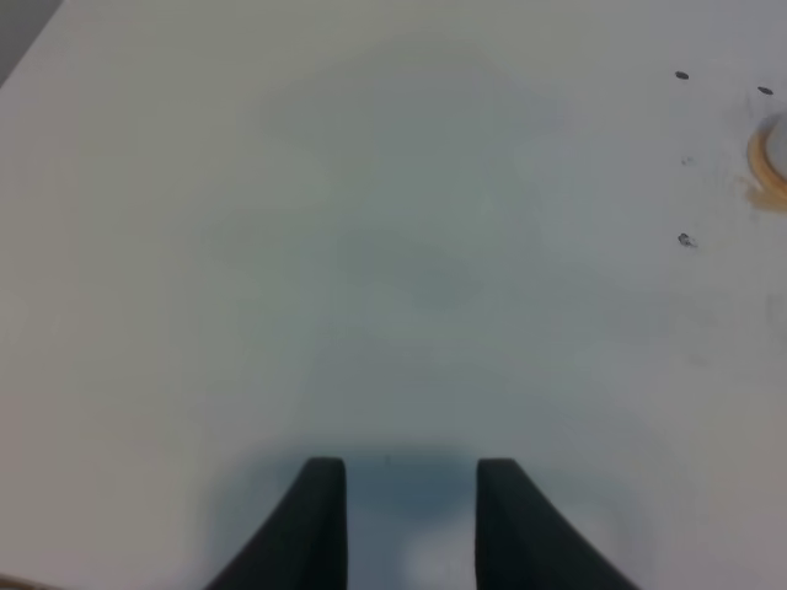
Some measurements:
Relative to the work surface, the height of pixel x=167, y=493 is 0.0 centimetres.
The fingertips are 20.0 centimetres off the work surface.
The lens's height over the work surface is 32.0 centimetres.
